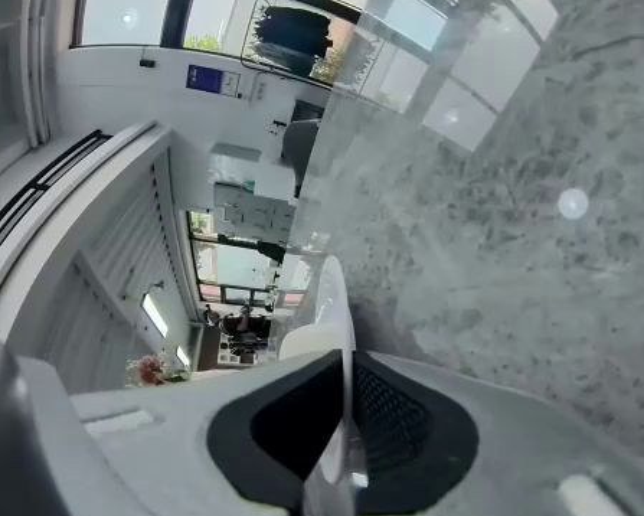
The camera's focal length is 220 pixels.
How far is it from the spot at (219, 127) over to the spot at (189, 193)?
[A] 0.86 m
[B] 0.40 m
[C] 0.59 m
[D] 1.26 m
[D]

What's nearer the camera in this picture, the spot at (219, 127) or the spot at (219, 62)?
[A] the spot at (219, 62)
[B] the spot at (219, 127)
[A]

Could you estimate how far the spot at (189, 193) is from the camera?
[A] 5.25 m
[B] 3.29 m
[B]

